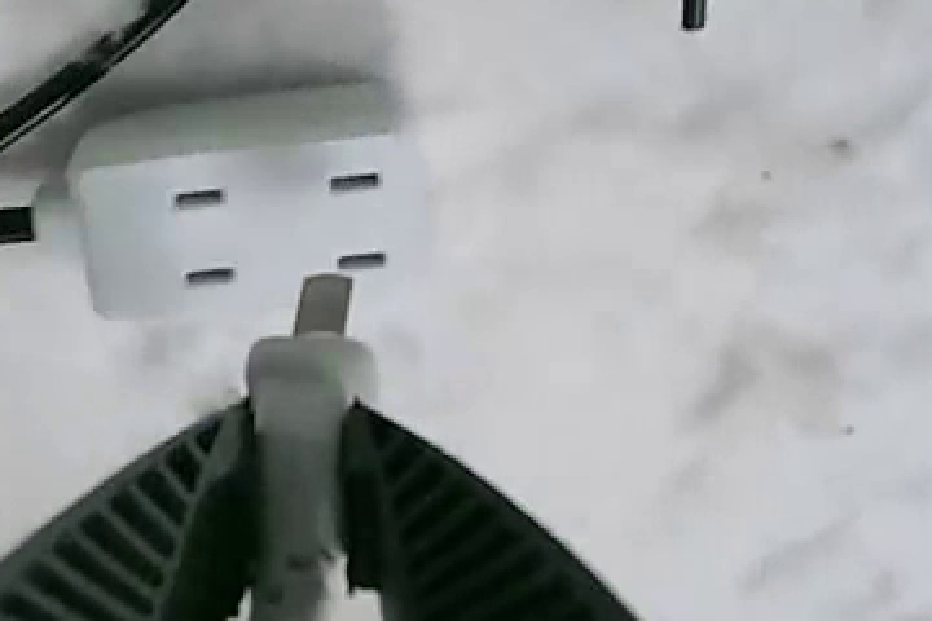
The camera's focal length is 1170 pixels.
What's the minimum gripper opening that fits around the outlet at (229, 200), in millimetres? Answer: 32 millimetres
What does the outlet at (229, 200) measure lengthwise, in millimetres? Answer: 53 millimetres
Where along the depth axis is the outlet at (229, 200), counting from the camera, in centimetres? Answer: 17.7 centimetres
